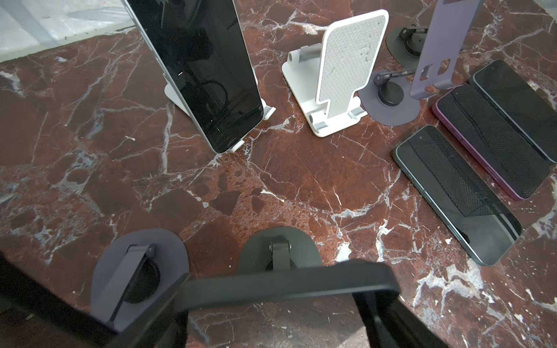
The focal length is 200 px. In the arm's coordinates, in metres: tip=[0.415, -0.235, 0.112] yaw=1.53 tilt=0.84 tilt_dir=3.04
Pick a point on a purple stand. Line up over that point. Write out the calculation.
Purple stand: pixel (453, 13)
Where the gripper would land: (269, 271)
Error right in the picture: about 0.160 m
Error up in the picture: about 0.200 m
Picture right, in the arm's axes = (cos(yaw), sin(yaw)) = (cos(1.53), sin(1.53)) = (0.041, 0.999)
Picture up, in the arm's axes = (-sin(yaw), cos(yaw)) = (-0.999, 0.041)
Move = error right * picture right + error up * picture up = 0.160 * (0.041, 0.999) + 0.200 * (-0.999, 0.041) = (-0.193, 0.168) m
Goal = tip + move = (0.415, -0.235) + (-0.193, 0.168) = (0.222, -0.067) m
Distance to move = sqrt((-0.193)^2 + 0.168^2) = 0.256 m
Already lined up (within 0.02 m)? 0.256 >= 0.02, so no
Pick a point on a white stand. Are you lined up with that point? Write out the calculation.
White stand: pixel (323, 81)
Where the gripper would land: (269, 271)
Error right in the picture: about 0.050 m
Error up in the picture: about 0.158 m
Picture right, in the arm's axes = (cos(yaw), sin(yaw)) = (cos(1.53), sin(1.53)) = (0.041, 0.999)
Picture up, in the arm's axes = (-sin(yaw), cos(yaw)) = (-0.999, 0.041)
Move = error right * picture right + error up * picture up = 0.050 * (0.041, 0.999) + 0.158 * (-0.999, 0.041) = (-0.156, 0.056) m
Goal = tip + move = (0.415, -0.235) + (-0.156, 0.056) = (0.259, -0.179) m
Distance to move = sqrt((-0.156)^2 + 0.056^2) = 0.166 m
Lined up (within 0.02 m)? 0.166 >= 0.02, so no
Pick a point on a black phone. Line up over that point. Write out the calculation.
Black phone: pixel (486, 228)
Where the gripper would land: (269, 271)
Error right in the picture: about 0.235 m
Error up in the picture: about 0.036 m
Picture right, in the arm's axes = (cos(yaw), sin(yaw)) = (cos(1.53), sin(1.53)) = (0.041, 0.999)
Picture up, in the arm's axes = (-sin(yaw), cos(yaw)) = (-0.999, 0.041)
Move = error right * picture right + error up * picture up = 0.235 * (0.041, 0.999) + 0.036 * (-0.999, 0.041) = (-0.026, 0.236) m
Goal = tip + move = (0.415, -0.235) + (-0.026, 0.236) = (0.389, 0.001) m
Distance to move = sqrt((-0.026)^2 + 0.236^2) = 0.237 m
Already lined up (within 0.02 m)? 0.237 >= 0.02, so no
